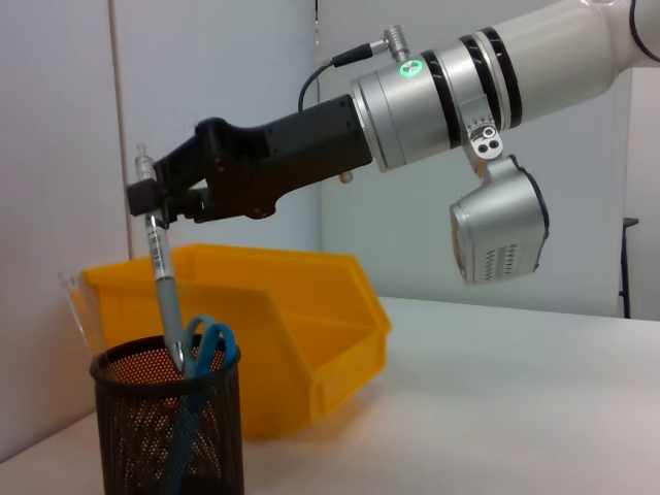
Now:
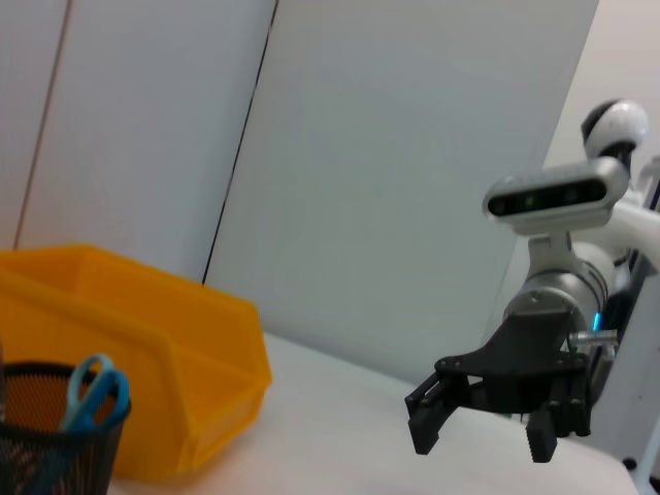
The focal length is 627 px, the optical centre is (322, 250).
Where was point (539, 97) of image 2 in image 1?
out of view
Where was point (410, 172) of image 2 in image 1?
hidden
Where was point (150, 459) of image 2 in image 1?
[284, 413]
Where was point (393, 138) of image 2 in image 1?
hidden
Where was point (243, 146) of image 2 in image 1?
hidden
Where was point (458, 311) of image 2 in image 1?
[585, 227]
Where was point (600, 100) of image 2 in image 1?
out of view
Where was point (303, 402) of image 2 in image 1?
[437, 349]
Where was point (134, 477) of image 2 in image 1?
[276, 435]
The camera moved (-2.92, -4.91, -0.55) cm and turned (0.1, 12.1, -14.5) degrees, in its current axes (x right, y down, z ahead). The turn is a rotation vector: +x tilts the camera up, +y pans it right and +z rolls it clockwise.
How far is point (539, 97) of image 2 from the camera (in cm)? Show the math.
In image 1: out of view, so can't triangulate
Depth ≈ 78.8 cm
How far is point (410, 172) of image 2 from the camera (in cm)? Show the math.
In image 1: hidden, so can't triangulate
Depth ≈ 83.8 cm
